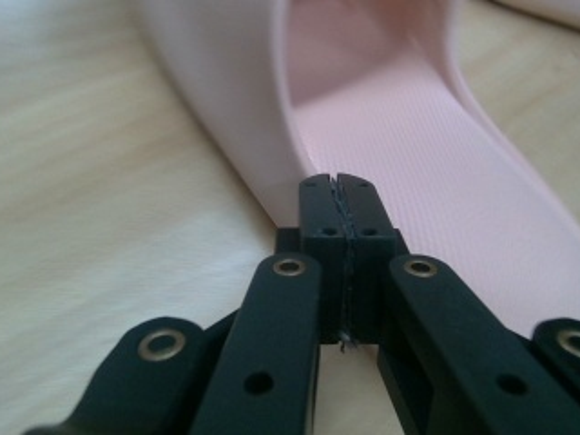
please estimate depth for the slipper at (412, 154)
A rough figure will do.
Around 0.17 m
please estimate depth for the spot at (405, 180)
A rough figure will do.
Around 0.17 m
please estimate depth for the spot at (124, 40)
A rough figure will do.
Around 0.17 m
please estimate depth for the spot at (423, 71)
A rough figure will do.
Around 0.20 m
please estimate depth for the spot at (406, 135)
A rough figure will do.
Around 0.18 m
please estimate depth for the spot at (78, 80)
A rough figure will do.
Around 0.15 m
